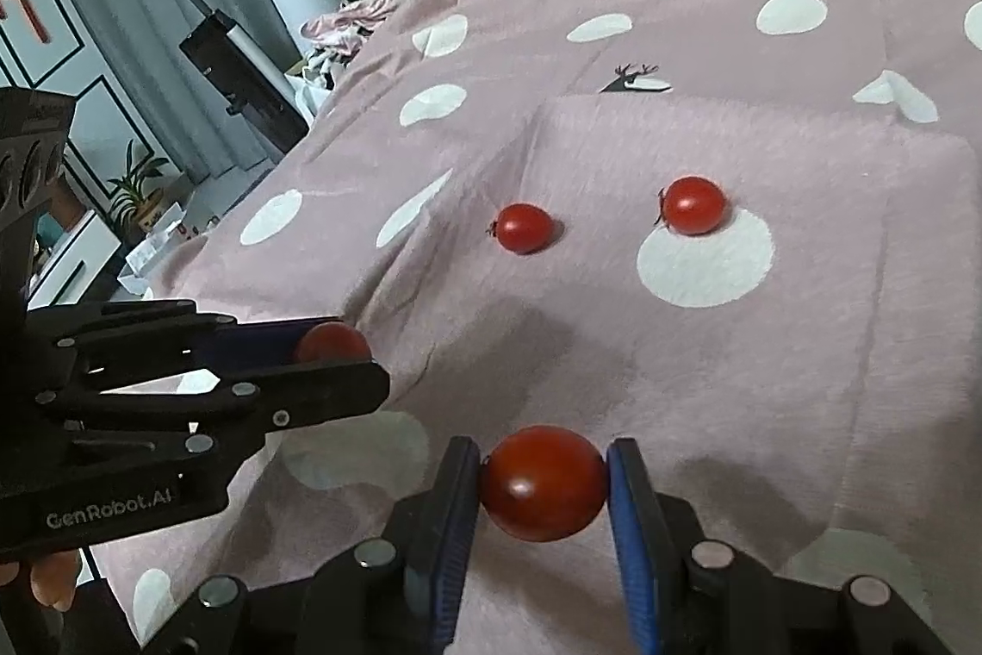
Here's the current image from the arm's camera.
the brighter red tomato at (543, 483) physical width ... 0.027 meters
